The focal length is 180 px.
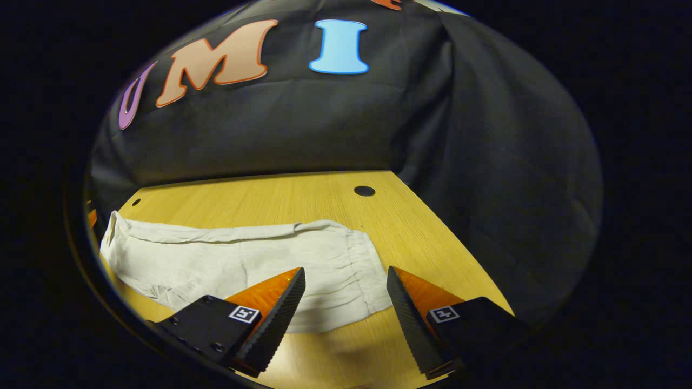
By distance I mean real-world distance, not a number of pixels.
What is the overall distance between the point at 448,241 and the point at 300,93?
519 millimetres

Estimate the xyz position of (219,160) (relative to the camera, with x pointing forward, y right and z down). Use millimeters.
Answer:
(416, -393, -133)

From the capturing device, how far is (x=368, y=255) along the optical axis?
23.0 cm

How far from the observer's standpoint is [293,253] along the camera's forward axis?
0.23 metres

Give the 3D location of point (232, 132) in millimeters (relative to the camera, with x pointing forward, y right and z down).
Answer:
(375, -320, -212)

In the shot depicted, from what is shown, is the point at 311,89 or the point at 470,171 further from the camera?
the point at 470,171

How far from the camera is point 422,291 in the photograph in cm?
9.5

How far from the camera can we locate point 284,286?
0.345 feet

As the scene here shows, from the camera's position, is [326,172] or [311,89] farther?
[326,172]

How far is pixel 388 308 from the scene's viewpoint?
0.15 meters

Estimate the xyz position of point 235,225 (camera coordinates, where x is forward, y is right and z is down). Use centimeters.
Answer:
(28.0, -21.3, 5.7)

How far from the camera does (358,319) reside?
13.7 cm

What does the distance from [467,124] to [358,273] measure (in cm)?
70.6

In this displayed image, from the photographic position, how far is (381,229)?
0.30 metres

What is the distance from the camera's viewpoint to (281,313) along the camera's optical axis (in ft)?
0.26

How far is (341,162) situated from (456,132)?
1.623ft

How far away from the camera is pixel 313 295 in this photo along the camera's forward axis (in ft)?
0.54

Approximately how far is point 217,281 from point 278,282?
0.13 meters

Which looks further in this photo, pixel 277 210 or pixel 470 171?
pixel 470 171

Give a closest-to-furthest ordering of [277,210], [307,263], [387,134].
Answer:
[307,263], [277,210], [387,134]

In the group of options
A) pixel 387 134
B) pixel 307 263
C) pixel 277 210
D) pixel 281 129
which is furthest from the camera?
pixel 387 134

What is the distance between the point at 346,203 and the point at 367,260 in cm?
18.2

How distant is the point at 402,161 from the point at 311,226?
466 mm
